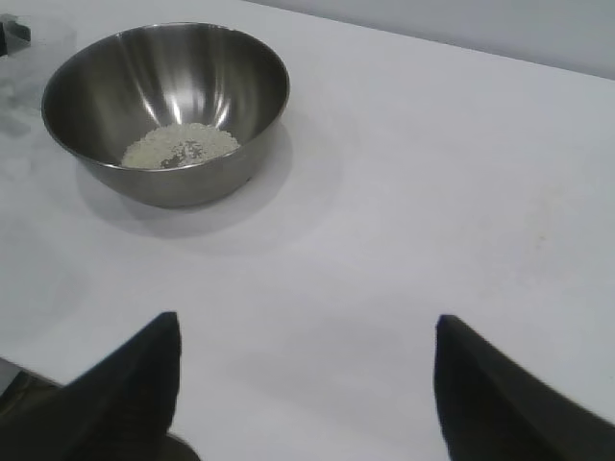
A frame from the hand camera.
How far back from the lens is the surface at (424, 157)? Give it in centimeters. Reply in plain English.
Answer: It's about 37.0 cm away.
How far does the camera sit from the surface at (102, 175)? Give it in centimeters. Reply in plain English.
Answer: Depth: 27.6 cm.
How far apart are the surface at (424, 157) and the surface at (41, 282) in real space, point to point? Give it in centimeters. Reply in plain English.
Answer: I get 26.7 cm.
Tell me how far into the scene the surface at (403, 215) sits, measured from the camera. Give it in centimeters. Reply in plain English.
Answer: Roughly 33.2 cm from the viewpoint.
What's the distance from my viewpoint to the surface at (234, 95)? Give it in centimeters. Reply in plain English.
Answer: 36.6 cm or so.
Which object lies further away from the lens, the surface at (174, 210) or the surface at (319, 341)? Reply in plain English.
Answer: The surface at (174, 210), by depth.
